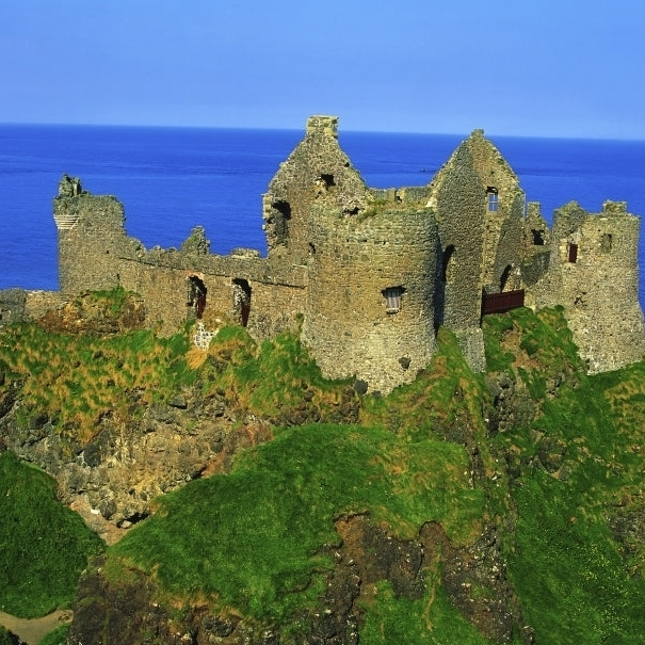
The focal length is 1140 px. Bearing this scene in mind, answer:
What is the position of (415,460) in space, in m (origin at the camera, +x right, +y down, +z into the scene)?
(2.41, 3.58, 29.66)

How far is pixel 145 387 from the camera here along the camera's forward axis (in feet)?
122

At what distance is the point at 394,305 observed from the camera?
3155 cm

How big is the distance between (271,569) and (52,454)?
44.0 feet

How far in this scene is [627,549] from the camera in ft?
112

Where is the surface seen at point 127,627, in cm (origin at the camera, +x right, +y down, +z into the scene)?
(-459, 717, 2667)

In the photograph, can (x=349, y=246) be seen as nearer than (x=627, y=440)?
Yes

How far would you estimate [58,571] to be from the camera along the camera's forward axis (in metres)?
34.7

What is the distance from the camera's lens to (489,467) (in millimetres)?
31792

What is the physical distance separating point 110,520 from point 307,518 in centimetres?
1047

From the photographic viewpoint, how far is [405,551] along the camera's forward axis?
2818 centimetres

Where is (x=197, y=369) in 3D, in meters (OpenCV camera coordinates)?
(-3.96, 1.49, 36.20)

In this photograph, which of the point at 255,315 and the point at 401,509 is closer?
the point at 401,509

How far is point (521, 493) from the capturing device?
33.5 metres

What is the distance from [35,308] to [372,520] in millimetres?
17453

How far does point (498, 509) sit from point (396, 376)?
15.0 ft

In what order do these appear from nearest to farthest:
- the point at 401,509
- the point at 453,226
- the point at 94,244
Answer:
the point at 401,509 < the point at 453,226 < the point at 94,244

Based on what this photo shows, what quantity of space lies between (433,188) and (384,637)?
13388 millimetres

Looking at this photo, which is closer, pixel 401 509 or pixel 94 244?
pixel 401 509

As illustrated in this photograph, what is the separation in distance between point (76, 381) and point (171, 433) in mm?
4772

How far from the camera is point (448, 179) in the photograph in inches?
1332

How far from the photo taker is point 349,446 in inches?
1183

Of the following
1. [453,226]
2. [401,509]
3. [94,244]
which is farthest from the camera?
[94,244]
